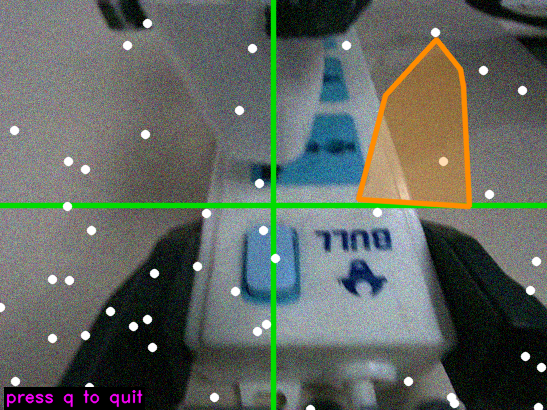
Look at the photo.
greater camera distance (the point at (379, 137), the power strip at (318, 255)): the point at (379, 137)
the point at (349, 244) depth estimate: 80 mm
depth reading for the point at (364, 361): 69 mm
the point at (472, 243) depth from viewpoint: 75 mm
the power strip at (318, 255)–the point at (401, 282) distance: 19 mm
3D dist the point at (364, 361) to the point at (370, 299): 13 mm
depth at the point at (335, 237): 82 mm
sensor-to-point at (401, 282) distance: 74 mm
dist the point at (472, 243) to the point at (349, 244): 27 mm
